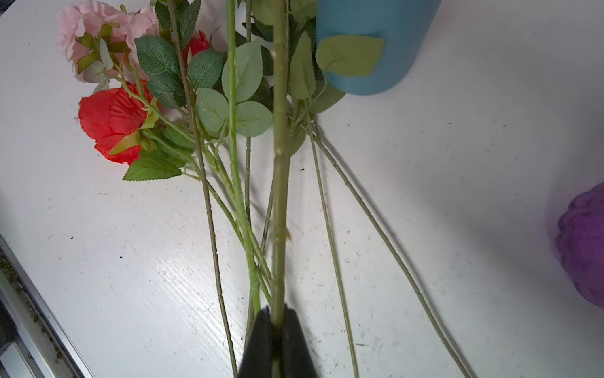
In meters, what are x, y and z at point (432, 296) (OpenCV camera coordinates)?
(0.113, 0.088, 0.261)

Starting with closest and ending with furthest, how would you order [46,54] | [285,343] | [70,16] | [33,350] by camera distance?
1. [285,343]
2. [70,16]
3. [33,350]
4. [46,54]

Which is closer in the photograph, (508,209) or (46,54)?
(508,209)

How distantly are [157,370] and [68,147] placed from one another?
25.5 cm

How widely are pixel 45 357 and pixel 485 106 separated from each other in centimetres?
50.5

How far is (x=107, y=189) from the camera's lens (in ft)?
0.954

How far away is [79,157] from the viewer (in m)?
0.298

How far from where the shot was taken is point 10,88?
1.034 ft

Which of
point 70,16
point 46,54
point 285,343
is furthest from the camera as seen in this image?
point 46,54

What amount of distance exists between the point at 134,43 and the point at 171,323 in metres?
0.260

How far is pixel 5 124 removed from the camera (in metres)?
0.309

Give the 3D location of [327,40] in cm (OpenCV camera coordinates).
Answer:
(1.9, -11.1, 21.1)

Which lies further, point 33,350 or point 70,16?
point 33,350

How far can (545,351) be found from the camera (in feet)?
0.827

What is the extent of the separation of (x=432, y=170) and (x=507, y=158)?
0.067 meters

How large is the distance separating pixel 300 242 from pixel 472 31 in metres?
0.269

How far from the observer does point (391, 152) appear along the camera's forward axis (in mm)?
278

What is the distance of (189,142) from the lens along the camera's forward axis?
10.72 inches

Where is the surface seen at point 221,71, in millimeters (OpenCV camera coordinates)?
(-79, -107, 251)

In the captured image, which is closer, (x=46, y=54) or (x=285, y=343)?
(x=285, y=343)

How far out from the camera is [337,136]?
0.283m

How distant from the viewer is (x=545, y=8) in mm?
287

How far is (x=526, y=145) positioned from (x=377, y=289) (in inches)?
7.35
